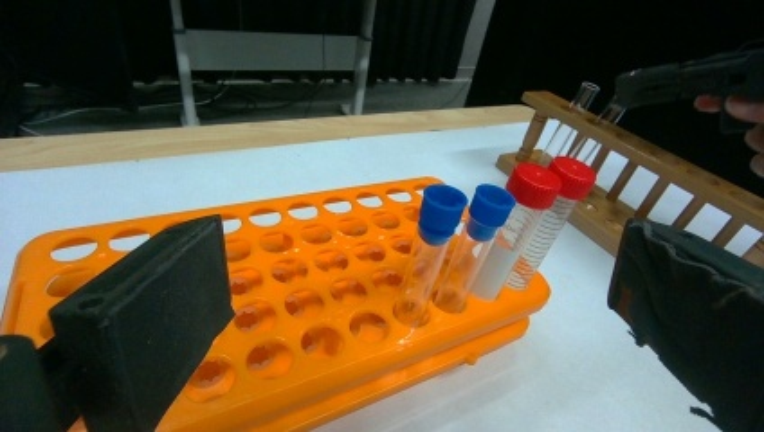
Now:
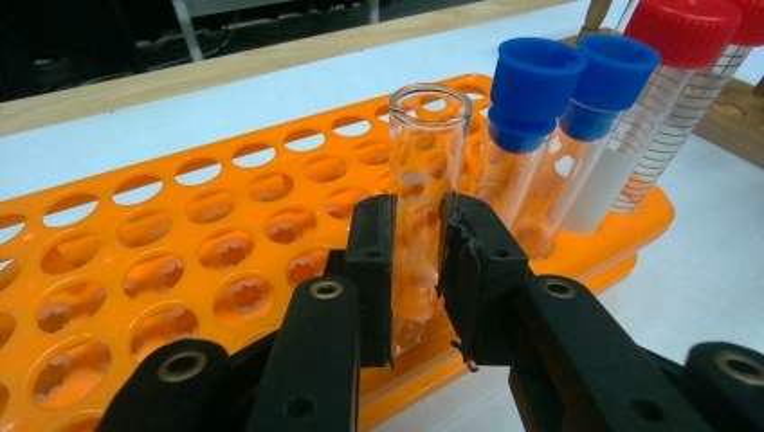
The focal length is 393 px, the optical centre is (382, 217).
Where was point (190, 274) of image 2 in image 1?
hidden
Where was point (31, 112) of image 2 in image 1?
[60, 149]
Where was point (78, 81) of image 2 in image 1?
[64, 109]
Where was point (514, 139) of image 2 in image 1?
[430, 238]
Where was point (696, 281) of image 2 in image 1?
[573, 348]
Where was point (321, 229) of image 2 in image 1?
[310, 277]
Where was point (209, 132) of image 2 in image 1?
[219, 189]
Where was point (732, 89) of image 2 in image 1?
[620, 211]
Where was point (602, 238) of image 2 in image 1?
[498, 304]
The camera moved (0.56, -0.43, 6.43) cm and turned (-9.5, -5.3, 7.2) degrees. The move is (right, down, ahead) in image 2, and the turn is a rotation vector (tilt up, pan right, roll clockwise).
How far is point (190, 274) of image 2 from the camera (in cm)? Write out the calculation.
Same point in image 1: hidden, so can't triangulate
Depth by eye ≈ 12.2 cm
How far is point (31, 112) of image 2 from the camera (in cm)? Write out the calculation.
Same point in image 1: (60, 149)
Lens distortion: small
Without the rotation = (60, 149) rotated by (9.5, 5.3, -7.2) degrees = (98, 125)
Parallax in x = 98 - 31 = 67 px
Pixels from centre = 98 - 382 = -284 px
Depth = (focal length · move right - pixels from centre · move ahead) / parallax = (393 · 0.56 - (-284) · 6.43) / 67 = (220.08 - (-1826.12)) / 67 = 2046.2 / 67 = 30.5 cm
